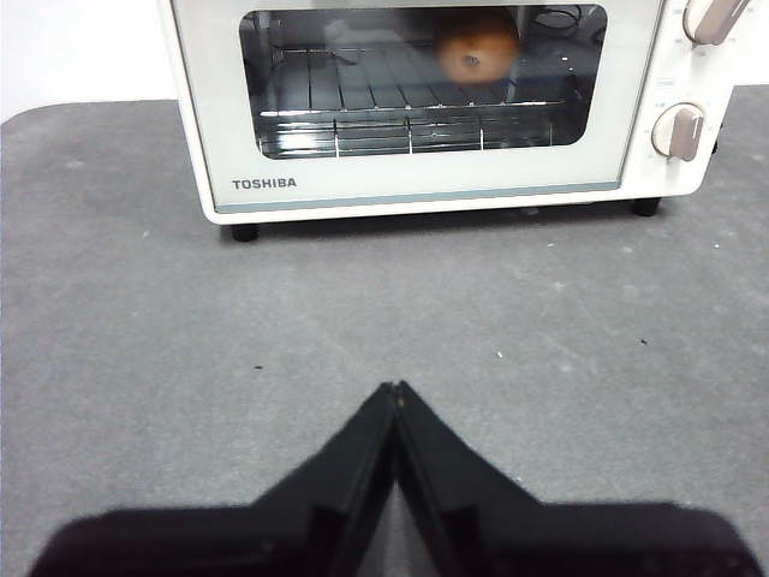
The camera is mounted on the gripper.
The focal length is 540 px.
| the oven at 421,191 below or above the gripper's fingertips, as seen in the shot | above |
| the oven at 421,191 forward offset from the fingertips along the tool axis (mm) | 281 |
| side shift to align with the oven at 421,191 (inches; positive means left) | -0.7 |
